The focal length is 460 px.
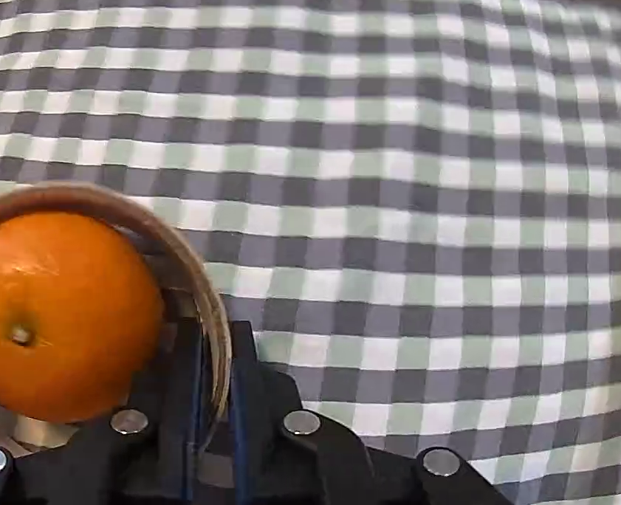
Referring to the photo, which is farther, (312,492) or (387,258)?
(387,258)

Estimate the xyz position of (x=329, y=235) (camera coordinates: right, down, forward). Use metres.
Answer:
(0.006, -0.005, 0.131)

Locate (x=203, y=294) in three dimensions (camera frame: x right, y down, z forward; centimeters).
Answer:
(-2.5, 1.0, 10.3)

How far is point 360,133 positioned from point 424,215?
32mm

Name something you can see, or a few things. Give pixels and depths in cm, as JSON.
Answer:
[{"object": "orange", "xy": [56, 315], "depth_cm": 8.3}, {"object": "checked cloth", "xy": [435, 164], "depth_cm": 13.8}]

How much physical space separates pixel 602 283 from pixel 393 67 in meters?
0.10

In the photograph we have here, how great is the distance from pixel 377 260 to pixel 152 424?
78mm

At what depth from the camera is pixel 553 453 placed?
0.12 meters

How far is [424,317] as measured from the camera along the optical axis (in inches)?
5.02

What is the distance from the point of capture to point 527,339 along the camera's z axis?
12.8cm

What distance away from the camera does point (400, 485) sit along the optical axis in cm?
7.2

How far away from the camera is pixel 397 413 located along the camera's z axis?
4.75 inches

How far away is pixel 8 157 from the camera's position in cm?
12.8

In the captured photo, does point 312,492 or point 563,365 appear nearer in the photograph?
point 312,492

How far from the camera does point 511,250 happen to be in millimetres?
134

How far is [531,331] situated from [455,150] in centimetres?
6.1

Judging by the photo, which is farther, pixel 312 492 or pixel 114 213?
pixel 114 213

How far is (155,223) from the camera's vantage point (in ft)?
0.32
